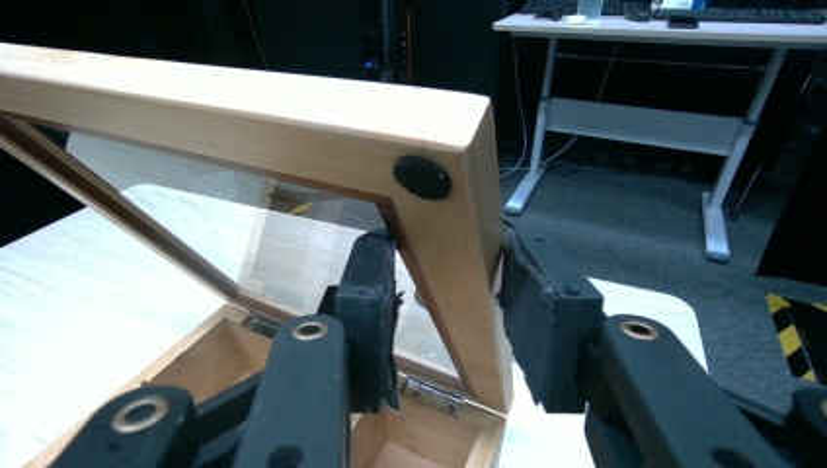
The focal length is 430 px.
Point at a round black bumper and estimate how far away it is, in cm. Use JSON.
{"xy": [424, 178], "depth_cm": 7.2}
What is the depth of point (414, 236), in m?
0.092
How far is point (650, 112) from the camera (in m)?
1.707
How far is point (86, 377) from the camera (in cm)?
37.1
